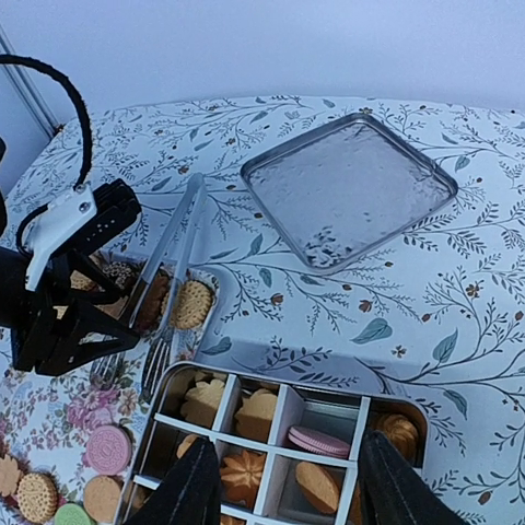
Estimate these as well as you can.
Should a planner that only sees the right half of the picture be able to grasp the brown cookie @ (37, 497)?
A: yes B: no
B: no
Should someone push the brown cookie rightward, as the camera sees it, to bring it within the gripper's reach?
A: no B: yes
B: yes
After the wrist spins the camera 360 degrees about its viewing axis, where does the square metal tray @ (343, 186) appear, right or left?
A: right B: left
A: right
